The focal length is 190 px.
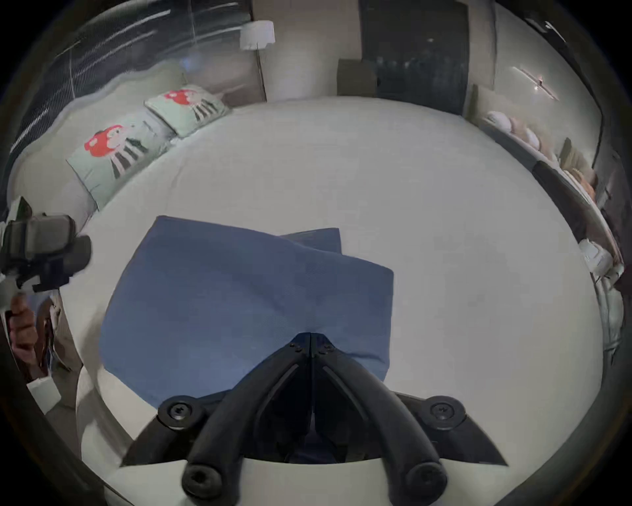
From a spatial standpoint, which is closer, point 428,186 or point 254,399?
point 254,399

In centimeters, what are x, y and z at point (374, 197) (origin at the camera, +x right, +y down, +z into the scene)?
(7.0, -6.7, 21.0)

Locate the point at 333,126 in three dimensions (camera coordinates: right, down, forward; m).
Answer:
(0.044, -0.321, 0.402)

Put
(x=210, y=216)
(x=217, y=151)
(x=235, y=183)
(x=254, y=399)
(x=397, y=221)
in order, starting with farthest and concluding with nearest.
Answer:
(x=217, y=151) > (x=235, y=183) > (x=210, y=216) > (x=397, y=221) > (x=254, y=399)

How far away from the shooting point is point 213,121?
775 mm

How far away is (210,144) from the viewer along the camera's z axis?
0.444 m

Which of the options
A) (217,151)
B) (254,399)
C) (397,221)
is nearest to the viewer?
(254,399)

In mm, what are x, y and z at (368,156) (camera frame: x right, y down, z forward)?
(88, -164, 280)

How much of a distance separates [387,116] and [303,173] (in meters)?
0.496

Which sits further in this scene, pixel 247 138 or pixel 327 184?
pixel 247 138

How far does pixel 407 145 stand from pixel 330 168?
202 millimetres

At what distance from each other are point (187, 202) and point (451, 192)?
0.402 metres

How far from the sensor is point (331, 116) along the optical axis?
0.492m

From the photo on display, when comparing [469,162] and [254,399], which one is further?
[469,162]

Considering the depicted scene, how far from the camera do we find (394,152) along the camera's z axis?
0.957 feet

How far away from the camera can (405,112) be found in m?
0.568

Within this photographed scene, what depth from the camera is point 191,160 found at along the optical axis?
14.94 inches

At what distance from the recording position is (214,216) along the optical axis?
0.217 meters

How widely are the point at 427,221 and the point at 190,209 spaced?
0.317m

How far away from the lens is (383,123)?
42.5 centimetres

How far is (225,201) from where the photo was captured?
0.766 feet

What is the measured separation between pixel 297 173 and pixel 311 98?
0.986 meters

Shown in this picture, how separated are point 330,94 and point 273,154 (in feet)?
8.163
